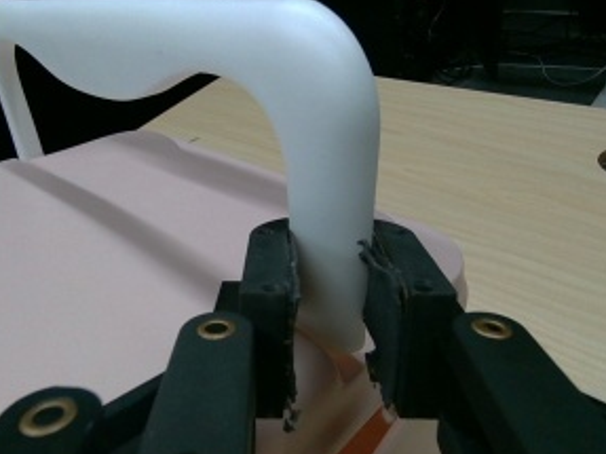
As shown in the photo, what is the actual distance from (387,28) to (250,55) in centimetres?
176.4

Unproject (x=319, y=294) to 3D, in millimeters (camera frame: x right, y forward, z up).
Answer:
(3, 96, -14)

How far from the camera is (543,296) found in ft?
1.038

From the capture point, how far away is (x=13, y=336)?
0.111m

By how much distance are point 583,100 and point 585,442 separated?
1.854m

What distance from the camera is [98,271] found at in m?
0.142

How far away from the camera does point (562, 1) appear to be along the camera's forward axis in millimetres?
1887

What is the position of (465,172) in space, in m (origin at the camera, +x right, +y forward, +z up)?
(0.151, 0.432, 0.051)

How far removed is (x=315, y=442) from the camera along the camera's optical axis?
9.5 centimetres

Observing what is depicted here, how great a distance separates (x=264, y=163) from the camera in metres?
0.504

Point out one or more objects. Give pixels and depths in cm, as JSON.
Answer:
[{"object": "white handle", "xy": [307, 174], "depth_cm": 8.6}]

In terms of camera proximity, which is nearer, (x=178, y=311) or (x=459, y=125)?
(x=178, y=311)

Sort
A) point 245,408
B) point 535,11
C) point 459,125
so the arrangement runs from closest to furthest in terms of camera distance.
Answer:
1. point 245,408
2. point 459,125
3. point 535,11

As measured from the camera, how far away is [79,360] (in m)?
0.100

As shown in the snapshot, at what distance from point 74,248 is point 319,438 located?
11.2 centimetres

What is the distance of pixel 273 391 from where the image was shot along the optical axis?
7.6cm

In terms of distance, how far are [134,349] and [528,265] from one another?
1.023 feet

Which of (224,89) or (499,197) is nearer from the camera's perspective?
(499,197)
